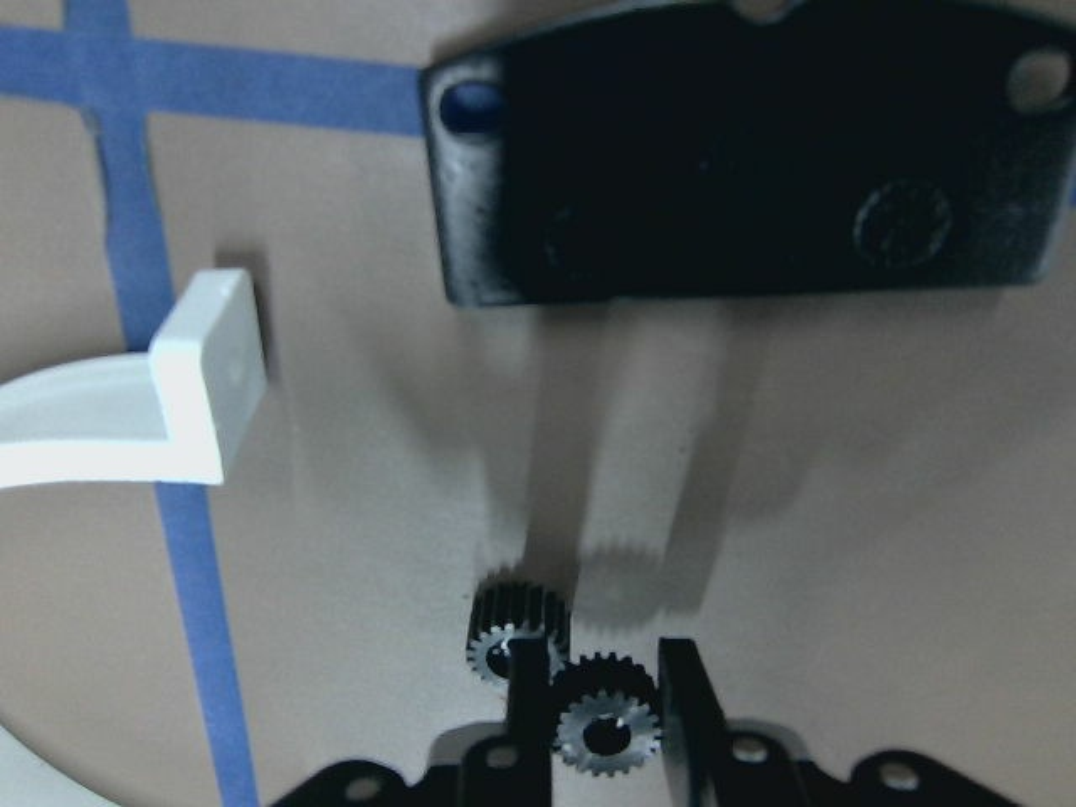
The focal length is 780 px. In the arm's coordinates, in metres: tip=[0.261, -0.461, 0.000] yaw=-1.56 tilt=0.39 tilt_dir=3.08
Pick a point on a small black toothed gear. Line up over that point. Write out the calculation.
Small black toothed gear: at (510, 612)
Spot straight below the gripper: (603, 686)
Offset right in the image ≈ -0.019 m
Offset up in the image ≈ 0.017 m
Image right, in the arm's axes = (cos(yaw), sin(yaw)) = (cos(-1.56), sin(-1.56)) = (0.011, -1.000)
Image up, in the arm's axes = (-sin(yaw), cos(yaw)) = (1.000, 0.011)
Move = offset right × image right + offset up × image up = -0.019 × (0.011, -1.000) + 0.017 × (1.000, 0.011) = (0.017, 0.019) m
Target = tip + move = (0.261, -0.461) + (0.017, 0.019) = (0.278, -0.442) m
Distance to move = √(0.017² + 0.019²) = 0.025 m
Lined up before moving (within 0.02 m)? 0.025 ≥ 0.02, so no
